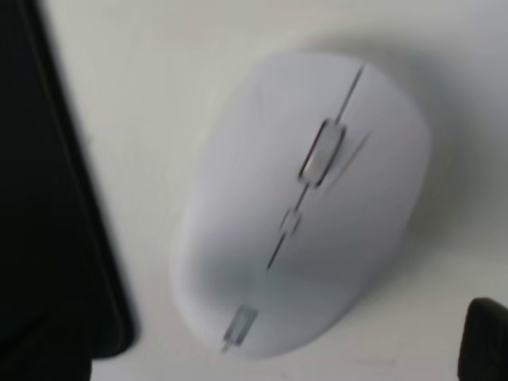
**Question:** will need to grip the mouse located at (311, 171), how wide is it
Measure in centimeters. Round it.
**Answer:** roughly 6 centimeters

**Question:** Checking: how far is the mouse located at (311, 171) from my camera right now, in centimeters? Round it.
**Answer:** roughly 12 centimeters

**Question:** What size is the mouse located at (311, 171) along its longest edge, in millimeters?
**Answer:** roughly 92 millimeters

